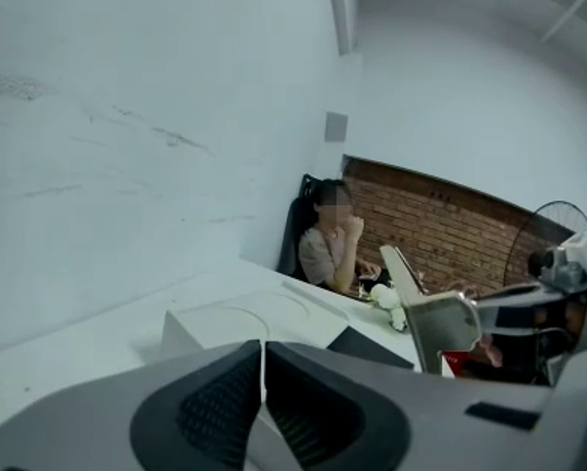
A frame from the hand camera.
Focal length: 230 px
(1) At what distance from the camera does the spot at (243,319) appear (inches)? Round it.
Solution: 11 in
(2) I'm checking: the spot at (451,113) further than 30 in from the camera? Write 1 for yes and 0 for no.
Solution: 1
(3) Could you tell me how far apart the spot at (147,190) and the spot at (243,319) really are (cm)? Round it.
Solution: 25 cm
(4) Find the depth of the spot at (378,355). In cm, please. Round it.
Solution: 34 cm
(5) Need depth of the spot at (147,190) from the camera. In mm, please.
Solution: 311 mm
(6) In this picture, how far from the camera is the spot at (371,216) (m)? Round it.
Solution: 1.84 m
